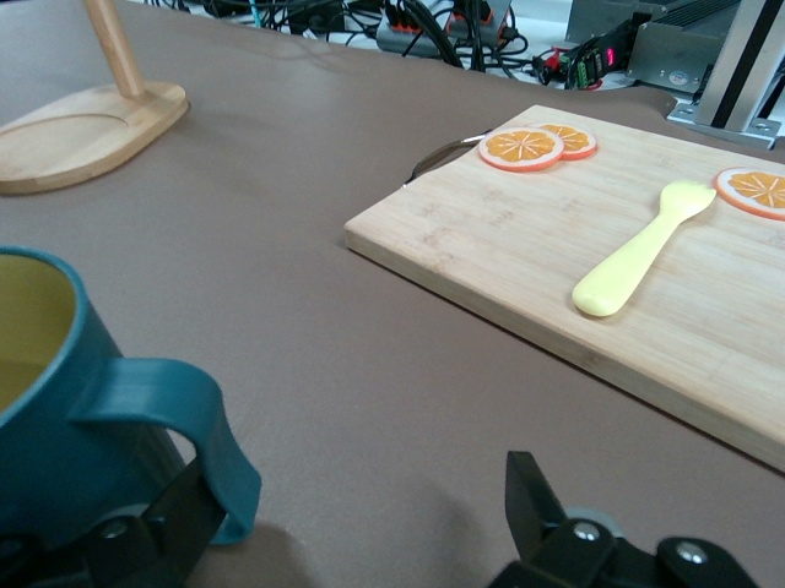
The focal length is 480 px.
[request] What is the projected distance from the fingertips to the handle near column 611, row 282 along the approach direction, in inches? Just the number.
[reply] 2.7
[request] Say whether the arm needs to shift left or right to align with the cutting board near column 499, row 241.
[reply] right
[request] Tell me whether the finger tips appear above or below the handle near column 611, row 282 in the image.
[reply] below
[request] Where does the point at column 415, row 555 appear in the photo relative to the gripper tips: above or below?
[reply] below
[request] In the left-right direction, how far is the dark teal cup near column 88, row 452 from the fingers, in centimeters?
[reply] left 5.6
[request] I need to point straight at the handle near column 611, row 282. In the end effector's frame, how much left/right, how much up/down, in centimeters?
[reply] right 11.3 and up 6.5
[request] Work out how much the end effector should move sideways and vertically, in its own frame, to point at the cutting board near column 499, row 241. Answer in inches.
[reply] right 2.7 and up 3.3
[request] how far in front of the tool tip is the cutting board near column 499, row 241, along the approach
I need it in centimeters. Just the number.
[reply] 10.7
